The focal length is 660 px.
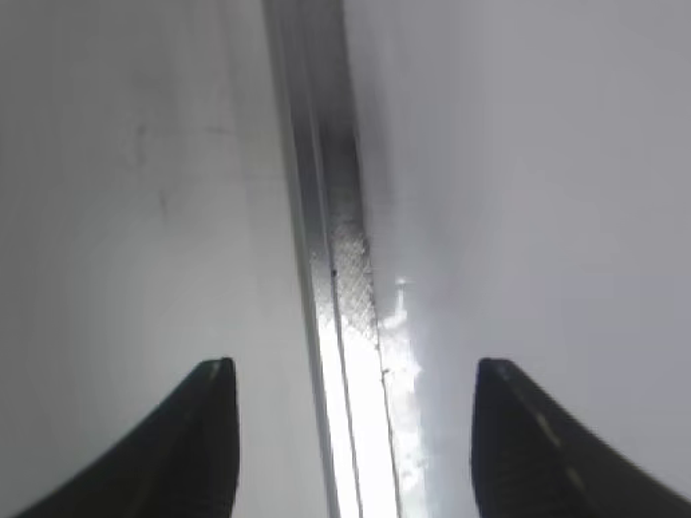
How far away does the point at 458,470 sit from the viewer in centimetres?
19.2

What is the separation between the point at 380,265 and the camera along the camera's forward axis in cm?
17.8

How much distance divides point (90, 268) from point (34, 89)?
1.86 inches

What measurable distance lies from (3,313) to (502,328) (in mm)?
134

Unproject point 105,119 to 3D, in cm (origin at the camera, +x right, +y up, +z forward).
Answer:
(-6.1, 3.5, 16.6)

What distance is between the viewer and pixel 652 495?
7.8cm

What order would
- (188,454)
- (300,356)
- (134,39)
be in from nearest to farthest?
(188,454) → (134,39) → (300,356)

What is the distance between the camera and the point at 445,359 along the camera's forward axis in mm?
185

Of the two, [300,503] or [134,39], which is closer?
[134,39]

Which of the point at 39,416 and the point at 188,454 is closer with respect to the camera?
the point at 188,454

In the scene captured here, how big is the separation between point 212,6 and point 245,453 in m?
0.121

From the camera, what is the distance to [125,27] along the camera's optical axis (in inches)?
6.38

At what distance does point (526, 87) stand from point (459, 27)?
24mm

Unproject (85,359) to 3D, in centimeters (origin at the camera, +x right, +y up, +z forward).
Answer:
(-7.0, -2.7, 17.8)

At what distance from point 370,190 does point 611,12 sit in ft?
0.251

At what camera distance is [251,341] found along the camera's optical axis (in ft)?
0.597

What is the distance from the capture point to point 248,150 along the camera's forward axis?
0.171 m

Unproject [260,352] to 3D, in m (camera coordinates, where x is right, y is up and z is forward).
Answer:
(-0.024, -0.026, 0.183)

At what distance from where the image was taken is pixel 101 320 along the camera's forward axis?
6.93 inches

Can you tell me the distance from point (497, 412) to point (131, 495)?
0.055 meters

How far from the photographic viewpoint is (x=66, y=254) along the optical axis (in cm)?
17.2

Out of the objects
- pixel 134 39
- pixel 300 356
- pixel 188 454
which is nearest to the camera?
pixel 188 454

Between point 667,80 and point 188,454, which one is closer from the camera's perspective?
point 188,454
